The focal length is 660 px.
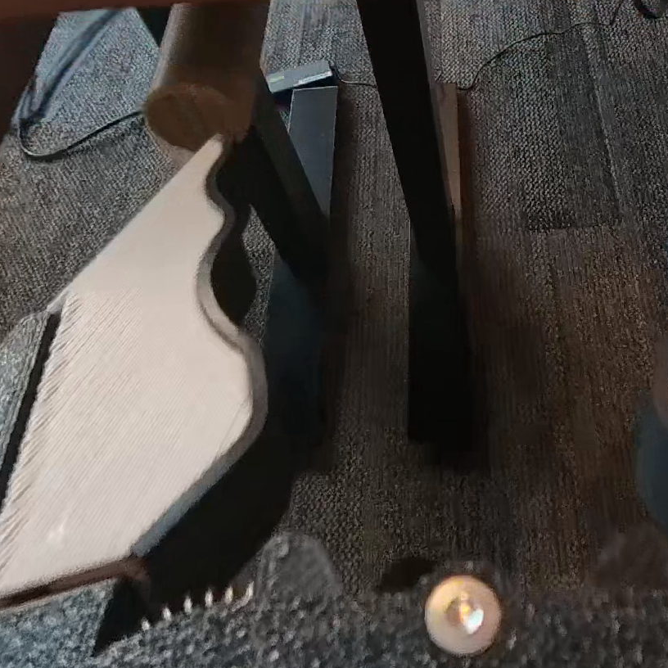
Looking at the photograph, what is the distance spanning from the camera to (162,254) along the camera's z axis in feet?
0.34

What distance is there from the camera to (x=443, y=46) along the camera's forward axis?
3.486 ft

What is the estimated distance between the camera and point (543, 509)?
763 millimetres

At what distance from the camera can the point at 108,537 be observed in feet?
0.23

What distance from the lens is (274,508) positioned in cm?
8.3

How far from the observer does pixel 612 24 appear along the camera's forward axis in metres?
1.00

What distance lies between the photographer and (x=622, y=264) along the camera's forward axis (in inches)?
33.15

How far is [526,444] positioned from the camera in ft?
2.60

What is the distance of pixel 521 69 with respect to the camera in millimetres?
1007
